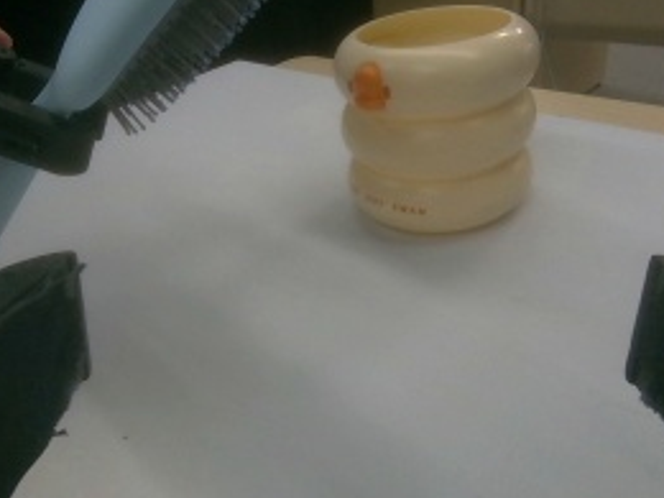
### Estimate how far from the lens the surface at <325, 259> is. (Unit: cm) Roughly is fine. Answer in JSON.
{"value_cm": 30}

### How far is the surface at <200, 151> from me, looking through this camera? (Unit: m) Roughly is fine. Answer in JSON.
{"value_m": 0.44}

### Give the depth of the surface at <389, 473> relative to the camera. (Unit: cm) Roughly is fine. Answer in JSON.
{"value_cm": 19}

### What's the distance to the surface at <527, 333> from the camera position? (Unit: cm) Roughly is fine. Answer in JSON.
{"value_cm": 24}

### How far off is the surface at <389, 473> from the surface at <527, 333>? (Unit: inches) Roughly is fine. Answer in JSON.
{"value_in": 3}

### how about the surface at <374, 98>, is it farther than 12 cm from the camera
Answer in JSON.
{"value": true}

